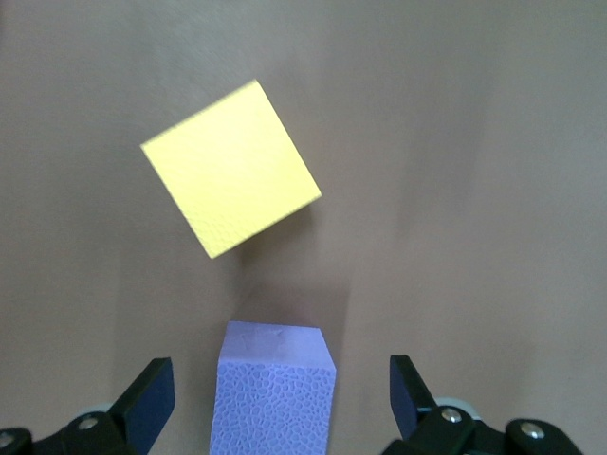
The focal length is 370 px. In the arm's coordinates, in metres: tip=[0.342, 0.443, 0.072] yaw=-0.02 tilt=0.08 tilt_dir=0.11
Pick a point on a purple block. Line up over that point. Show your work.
Purple block: at (277, 369)
Spot straight below the gripper: (279, 307)
Offset right in the picture ≈ -0.002 m
Offset up in the picture ≈ -0.010 m
Picture right, in the arm's axes = (cos(yaw), sin(yaw)) = (cos(-0.02), sin(-0.02)) = (1.000, -0.020)
Picture up, in the arm's axes = (-sin(yaw), cos(yaw)) = (0.020, 1.000)
Move = offset right × picture right + offset up × picture up = -0.002 × (1.000, -0.020) + (-0.010) × (0.020, 1.000) = (-0.002, -0.010) m
Target = tip + move = (0.342, 0.443) + (-0.002, -0.010) = (0.340, 0.433) m
Length of the move = √((-0.002)² + (-0.010)²) = 0.010 m
Lined up to begin with (within 0.02 m)? 0.010 < 0.02, so yes
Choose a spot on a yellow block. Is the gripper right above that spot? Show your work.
Yellow block: at (230, 166)
Spot straight below the gripper: (279, 307)
Offset right in the picture ≈ -0.022 m
Offset up in the picture ≈ 0.089 m
Picture right, in the arm's axes = (cos(yaw), sin(yaw)) = (cos(-0.02), sin(-0.02)) = (1.000, -0.020)
Picture up, in the arm's axes = (-sin(yaw), cos(yaw)) = (0.020, 1.000)
Move = offset right × picture right + offset up × picture up = -0.022 × (1.000, -0.020) + 0.089 × (0.020, 1.000) = (-0.020, 0.089) m
Target = tip + move = (0.342, 0.443) + (-0.020, 0.089) = (0.322, 0.532) m
Length of the move = √((-0.020)² + 0.089²) = 0.091 m
Lined up (within 0.02 m)? 0.091 ≥ 0.02, so no
